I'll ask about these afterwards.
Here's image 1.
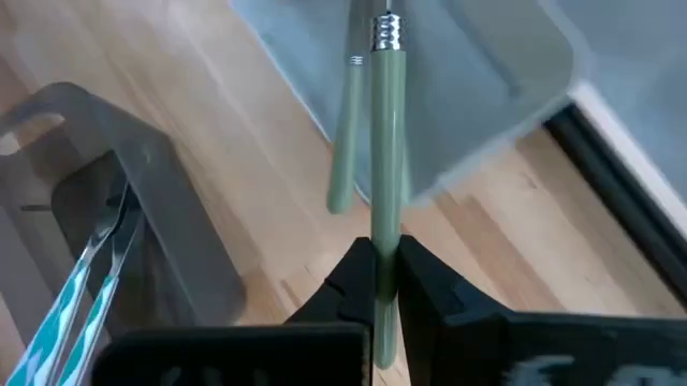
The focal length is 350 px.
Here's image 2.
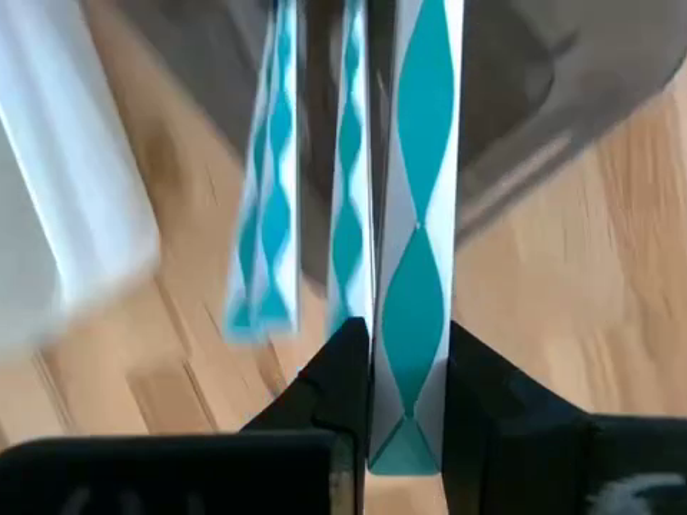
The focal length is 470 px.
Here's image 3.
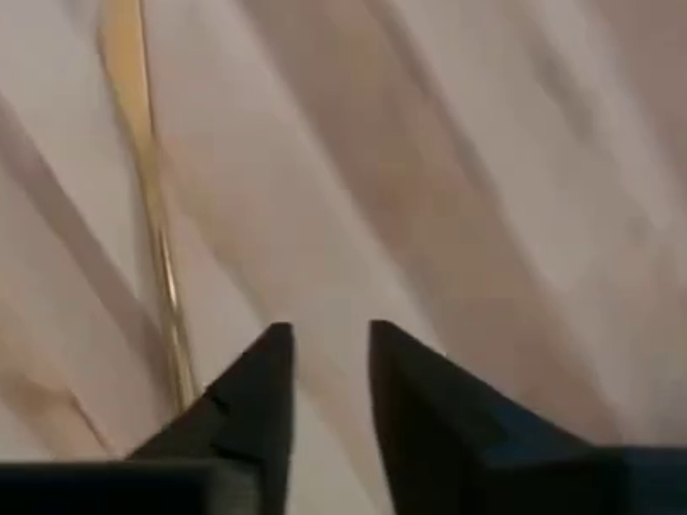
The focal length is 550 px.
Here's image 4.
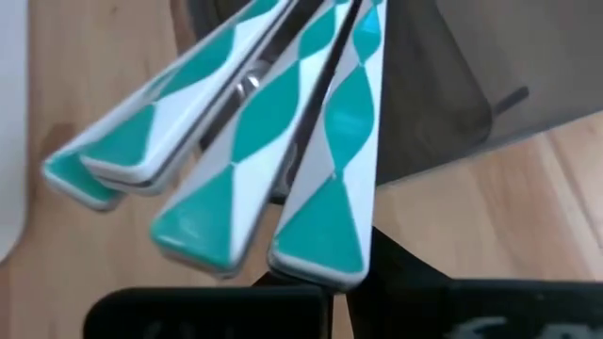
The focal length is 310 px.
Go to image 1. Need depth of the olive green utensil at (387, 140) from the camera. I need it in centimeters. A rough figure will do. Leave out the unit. 9
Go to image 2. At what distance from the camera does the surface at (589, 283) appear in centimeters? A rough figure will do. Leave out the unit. 22
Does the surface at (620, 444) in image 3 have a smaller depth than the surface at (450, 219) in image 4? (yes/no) no
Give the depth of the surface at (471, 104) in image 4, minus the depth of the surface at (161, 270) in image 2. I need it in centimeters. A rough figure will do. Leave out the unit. -8
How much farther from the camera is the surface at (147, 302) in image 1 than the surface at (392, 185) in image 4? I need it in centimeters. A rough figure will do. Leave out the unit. 14
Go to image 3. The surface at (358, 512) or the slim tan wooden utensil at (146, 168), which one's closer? slim tan wooden utensil at (146, 168)
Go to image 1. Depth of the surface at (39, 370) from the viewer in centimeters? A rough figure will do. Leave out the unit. 22
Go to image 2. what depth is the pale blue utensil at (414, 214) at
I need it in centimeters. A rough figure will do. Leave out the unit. 8
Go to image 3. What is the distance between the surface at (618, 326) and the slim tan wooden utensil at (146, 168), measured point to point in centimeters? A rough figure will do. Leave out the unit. 18
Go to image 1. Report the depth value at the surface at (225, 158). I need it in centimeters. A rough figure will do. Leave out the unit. 29
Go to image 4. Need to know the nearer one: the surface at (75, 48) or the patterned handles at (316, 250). patterned handles at (316, 250)
